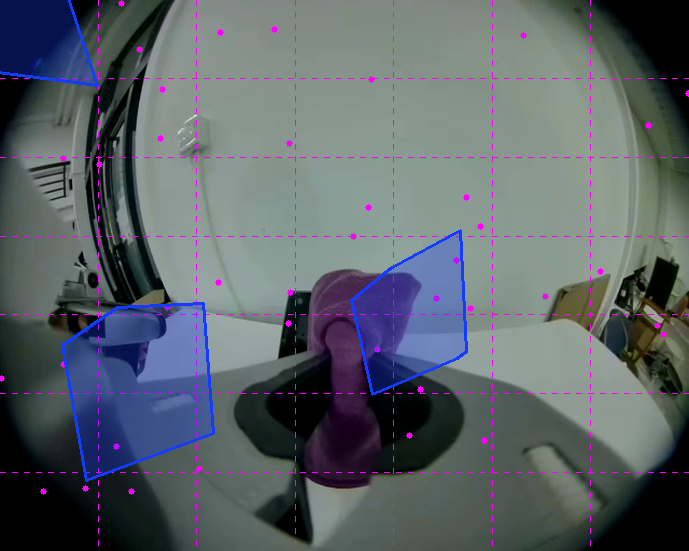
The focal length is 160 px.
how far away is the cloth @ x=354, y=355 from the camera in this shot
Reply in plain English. It's roughly 9.3 cm from the lens.
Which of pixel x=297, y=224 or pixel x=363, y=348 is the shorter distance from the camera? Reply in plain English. That would be pixel x=363, y=348.
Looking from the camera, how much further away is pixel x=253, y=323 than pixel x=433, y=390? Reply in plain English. The gap is 30.7 cm.
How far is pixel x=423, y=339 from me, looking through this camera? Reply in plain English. Maybe 25.9 cm.
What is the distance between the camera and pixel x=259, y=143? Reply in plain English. I'd estimate 26.5 cm.
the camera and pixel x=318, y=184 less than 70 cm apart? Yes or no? Yes
